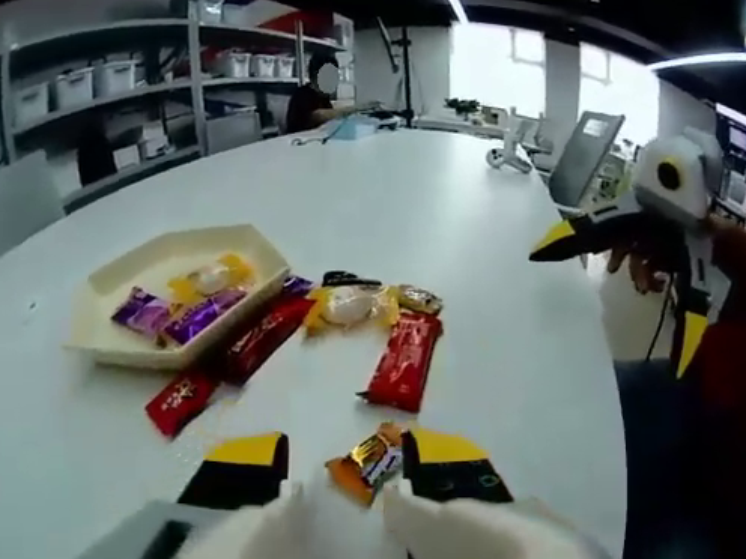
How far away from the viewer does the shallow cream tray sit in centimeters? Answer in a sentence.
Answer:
The shallow cream tray has a depth from the camera of 21 cm.
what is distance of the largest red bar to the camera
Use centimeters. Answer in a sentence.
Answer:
In camera coordinates, the largest red bar has a depth of 18 cm.
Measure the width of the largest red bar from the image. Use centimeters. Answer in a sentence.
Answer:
The width across the largest red bar works out to 3 cm.
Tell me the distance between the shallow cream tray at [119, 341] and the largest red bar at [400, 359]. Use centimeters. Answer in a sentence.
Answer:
As the crow flies, the shallow cream tray to the largest red bar is 22 cm.
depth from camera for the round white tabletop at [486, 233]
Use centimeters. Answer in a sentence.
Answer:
The picture puts the round white tabletop at a depth of 36 cm.
